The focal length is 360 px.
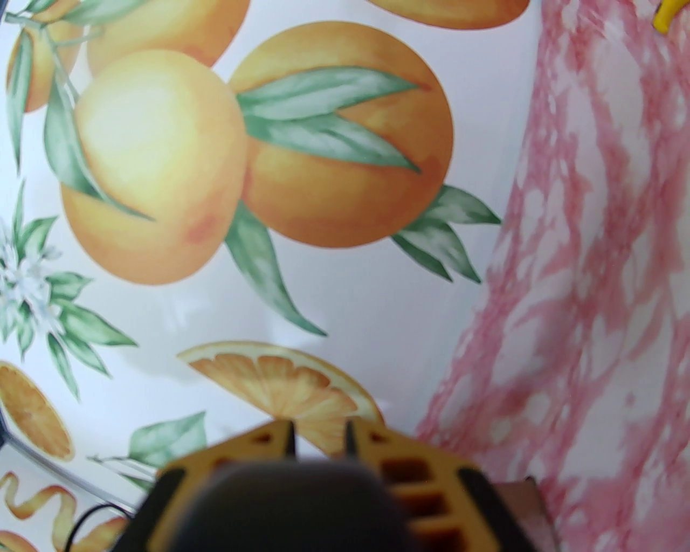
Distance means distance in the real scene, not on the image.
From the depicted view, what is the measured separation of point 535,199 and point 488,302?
0.415 ft

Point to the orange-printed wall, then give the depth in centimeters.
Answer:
(215, 162), 39.4 centimeters

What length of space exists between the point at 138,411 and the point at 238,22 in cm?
60.5

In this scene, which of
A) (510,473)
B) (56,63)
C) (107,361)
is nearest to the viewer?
(510,473)

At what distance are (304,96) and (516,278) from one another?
0.299m

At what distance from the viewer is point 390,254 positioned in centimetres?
41.7

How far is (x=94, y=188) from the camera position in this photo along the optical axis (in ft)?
1.334

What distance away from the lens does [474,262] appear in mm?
415

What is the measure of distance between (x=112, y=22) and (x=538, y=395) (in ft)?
2.136

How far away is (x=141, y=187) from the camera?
405 mm

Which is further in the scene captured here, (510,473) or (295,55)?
(295,55)

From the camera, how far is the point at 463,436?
1.081 ft

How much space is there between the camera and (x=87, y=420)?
53.2cm

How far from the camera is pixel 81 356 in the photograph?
486 mm

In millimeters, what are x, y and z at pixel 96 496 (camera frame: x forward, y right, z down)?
(587, -571, 597)

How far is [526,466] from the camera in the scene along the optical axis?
0.694 feet

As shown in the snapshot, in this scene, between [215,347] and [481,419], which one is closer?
[481,419]

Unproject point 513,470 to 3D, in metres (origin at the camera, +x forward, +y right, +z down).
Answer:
(0.226, 0.159, 0.177)
